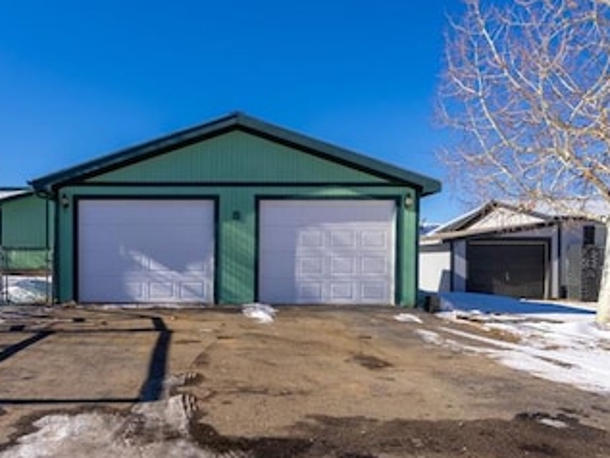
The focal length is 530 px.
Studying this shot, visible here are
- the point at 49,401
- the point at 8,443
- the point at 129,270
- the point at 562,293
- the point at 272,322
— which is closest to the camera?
the point at 8,443

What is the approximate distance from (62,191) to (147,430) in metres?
9.15

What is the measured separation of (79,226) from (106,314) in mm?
2658

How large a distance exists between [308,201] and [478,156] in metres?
3.66

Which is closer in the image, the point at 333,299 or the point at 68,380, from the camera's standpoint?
the point at 68,380

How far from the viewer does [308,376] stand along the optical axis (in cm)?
547

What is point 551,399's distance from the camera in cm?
493

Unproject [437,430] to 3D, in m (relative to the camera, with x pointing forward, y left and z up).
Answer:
(3.92, -0.93, -1.46)

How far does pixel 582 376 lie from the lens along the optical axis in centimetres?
597

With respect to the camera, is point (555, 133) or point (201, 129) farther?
point (201, 129)

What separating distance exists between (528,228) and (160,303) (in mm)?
13043

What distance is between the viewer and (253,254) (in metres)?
11.9

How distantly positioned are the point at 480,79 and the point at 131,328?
7.56 meters

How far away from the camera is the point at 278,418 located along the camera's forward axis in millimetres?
3965

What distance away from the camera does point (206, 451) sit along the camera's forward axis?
3.21m

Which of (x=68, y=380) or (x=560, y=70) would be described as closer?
(x=68, y=380)

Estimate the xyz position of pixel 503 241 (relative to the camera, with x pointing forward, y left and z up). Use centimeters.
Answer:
(1960, -672, -50)

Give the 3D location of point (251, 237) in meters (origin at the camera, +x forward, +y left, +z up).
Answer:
(11.93, 1.29, -0.21)

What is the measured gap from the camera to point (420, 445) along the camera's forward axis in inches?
141

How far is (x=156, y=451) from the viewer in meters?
3.16

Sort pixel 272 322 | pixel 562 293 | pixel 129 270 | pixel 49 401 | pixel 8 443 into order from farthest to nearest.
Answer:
pixel 562 293 → pixel 129 270 → pixel 272 322 → pixel 49 401 → pixel 8 443

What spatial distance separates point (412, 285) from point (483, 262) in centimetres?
821

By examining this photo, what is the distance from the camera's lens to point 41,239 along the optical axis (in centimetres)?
2079
